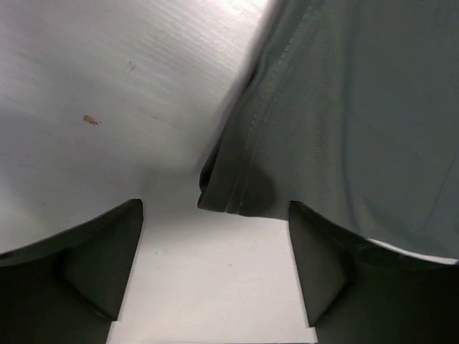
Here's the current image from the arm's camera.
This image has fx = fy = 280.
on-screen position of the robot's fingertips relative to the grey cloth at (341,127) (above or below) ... below
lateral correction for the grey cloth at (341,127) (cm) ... right 7.0
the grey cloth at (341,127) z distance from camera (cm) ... 15.4
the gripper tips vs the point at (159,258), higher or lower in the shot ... higher
